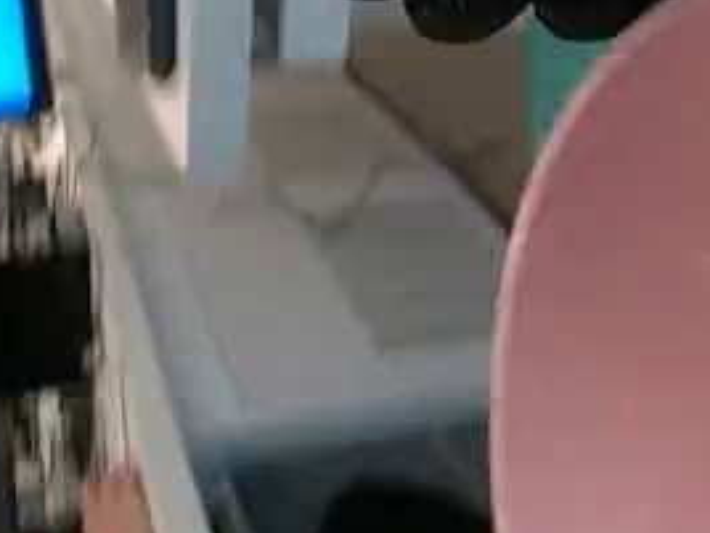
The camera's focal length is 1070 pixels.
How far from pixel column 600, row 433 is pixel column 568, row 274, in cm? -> 2.6 centimetres
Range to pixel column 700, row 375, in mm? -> 158 millimetres
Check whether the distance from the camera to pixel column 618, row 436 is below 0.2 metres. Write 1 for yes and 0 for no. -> 1
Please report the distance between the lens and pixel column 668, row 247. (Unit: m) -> 0.149 metres
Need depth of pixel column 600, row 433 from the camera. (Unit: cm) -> 16.0 centimetres
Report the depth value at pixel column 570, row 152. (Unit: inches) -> 5.5 inches
